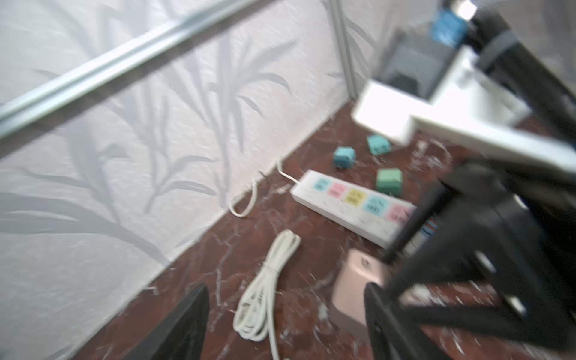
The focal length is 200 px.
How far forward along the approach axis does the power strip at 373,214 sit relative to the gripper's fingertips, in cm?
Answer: 22.1cm
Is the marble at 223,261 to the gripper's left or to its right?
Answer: left
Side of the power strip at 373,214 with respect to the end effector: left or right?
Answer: right
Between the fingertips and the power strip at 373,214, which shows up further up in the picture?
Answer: the power strip at 373,214
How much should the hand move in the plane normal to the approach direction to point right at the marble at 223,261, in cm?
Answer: 14.0cm to the left; 27.1cm down
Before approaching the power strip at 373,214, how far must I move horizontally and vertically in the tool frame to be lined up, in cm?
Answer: 15.1cm to the right; 11.8cm down
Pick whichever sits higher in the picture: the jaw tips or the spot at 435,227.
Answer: the spot at 435,227
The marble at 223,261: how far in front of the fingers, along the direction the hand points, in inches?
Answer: 10.6in
